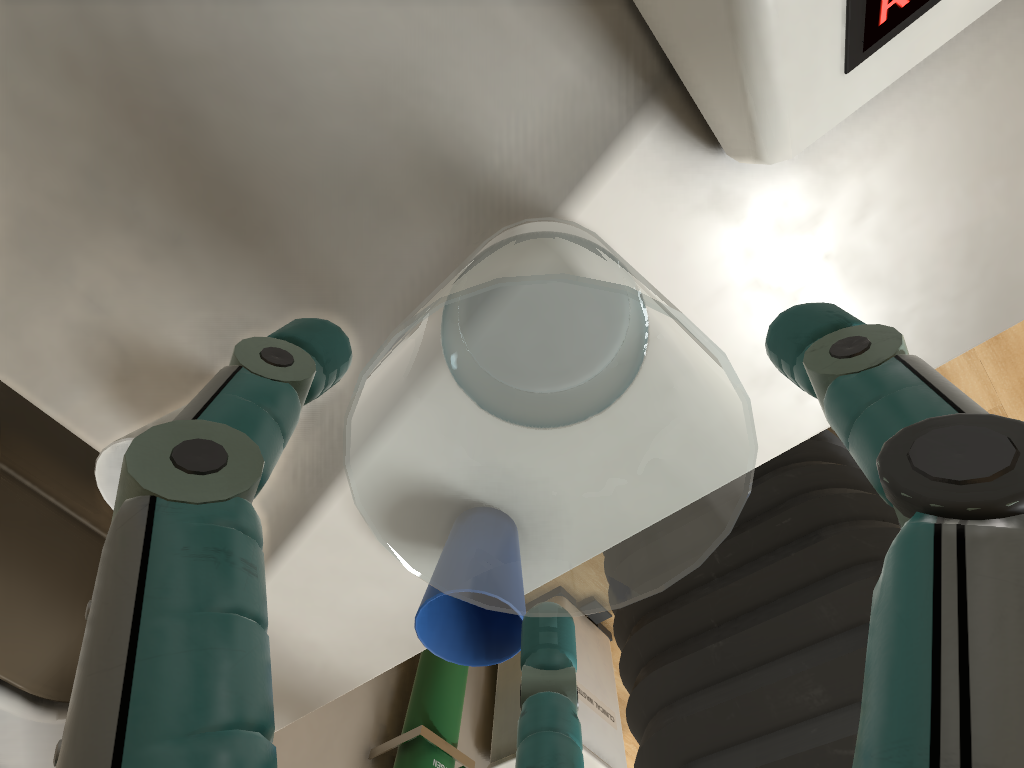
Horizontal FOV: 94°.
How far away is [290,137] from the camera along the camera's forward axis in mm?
242

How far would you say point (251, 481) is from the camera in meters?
0.072

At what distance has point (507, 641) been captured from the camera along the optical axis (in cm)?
29.3

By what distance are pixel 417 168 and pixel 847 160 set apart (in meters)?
0.212

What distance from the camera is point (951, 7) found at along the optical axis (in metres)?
0.159

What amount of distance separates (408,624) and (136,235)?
335 millimetres

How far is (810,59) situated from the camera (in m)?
0.155

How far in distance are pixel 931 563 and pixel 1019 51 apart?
11.38 inches

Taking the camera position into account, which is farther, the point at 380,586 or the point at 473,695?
the point at 473,695

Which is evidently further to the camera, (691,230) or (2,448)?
(2,448)

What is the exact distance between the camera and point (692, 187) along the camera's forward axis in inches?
9.52

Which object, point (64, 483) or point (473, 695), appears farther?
point (473, 695)

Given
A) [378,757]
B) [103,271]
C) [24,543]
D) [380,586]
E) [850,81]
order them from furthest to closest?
1. [378,757]
2. [24,543]
3. [380,586]
4. [103,271]
5. [850,81]

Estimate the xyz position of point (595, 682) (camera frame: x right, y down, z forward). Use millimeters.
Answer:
(254, 907, 1455)

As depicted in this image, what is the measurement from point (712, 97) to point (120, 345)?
0.354m

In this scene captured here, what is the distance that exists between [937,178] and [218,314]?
1.283 feet

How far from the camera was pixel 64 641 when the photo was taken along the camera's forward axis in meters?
0.550

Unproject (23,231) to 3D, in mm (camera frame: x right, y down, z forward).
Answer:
(-276, -86, 271)

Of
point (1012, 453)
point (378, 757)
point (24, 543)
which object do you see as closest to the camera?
point (1012, 453)

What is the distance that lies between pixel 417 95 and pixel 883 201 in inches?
9.31

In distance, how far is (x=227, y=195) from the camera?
0.256m

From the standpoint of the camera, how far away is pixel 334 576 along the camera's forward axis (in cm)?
37.8

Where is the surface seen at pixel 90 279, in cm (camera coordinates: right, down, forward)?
(-24.8, -6.1, 28.1)
